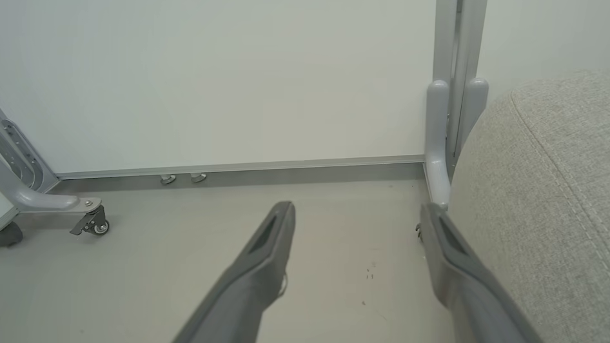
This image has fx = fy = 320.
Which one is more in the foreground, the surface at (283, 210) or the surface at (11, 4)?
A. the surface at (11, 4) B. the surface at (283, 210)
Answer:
B
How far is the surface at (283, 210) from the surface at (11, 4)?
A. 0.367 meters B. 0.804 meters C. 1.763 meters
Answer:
B
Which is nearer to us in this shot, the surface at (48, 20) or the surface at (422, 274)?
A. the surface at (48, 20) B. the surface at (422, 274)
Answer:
B
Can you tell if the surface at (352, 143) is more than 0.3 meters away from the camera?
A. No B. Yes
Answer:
B
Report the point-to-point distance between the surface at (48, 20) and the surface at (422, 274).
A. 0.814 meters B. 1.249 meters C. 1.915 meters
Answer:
A
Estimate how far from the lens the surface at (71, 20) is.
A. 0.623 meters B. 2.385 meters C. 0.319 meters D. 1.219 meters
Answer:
A
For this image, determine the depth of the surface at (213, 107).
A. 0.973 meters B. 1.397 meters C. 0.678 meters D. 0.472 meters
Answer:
C
